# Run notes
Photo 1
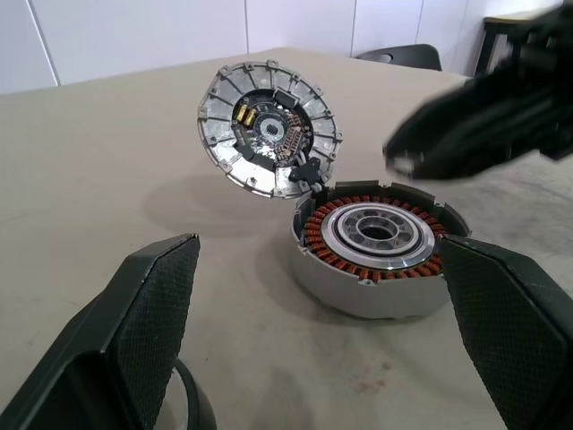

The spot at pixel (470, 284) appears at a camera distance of 0.085 m.
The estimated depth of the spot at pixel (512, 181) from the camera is 0.289 m.
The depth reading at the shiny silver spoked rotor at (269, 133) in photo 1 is 0.218 m.
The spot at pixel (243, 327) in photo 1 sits 0.169 m from the camera.
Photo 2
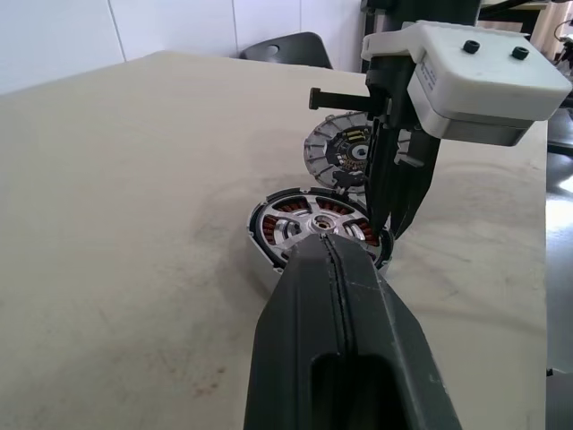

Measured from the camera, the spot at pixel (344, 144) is 0.280 m away.
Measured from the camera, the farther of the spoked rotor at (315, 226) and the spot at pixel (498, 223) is the spot at pixel (498, 223).
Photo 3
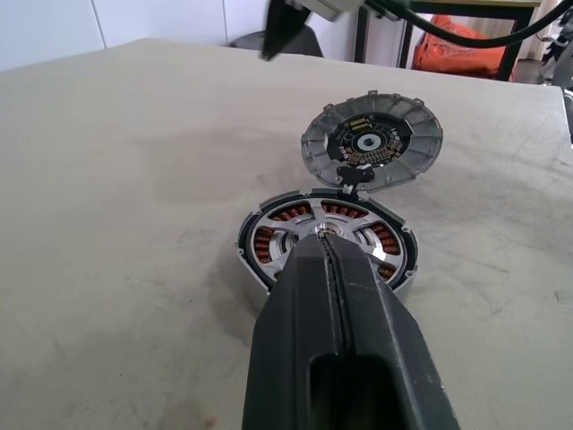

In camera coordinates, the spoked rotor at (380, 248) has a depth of 0.182 m.
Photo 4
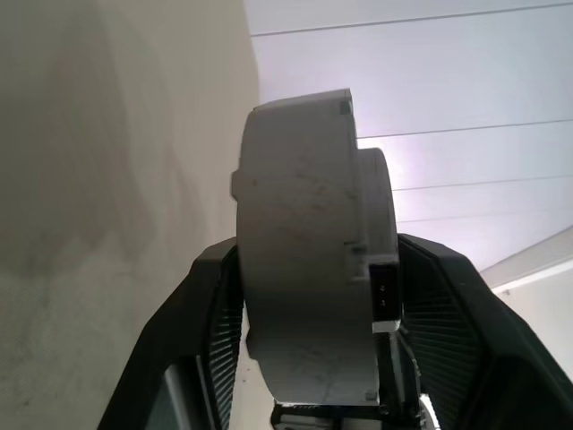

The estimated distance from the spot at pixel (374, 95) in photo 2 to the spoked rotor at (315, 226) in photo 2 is 0.083 m.
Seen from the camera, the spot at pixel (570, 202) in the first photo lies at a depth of 0.263 m.
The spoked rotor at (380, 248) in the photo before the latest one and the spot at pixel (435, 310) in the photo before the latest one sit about 0.043 m from each other.
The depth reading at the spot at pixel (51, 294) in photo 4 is 0.105 m.
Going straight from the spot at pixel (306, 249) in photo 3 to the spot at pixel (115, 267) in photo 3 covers 0.162 m.
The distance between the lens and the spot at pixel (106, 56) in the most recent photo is 0.145 m.
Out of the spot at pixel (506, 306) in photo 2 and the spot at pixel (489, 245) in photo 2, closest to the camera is the spot at pixel (506, 306) in photo 2.
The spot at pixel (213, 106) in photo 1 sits 0.203 m from the camera.
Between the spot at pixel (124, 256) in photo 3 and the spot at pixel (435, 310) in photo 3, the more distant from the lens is the spot at pixel (124, 256) in photo 3.
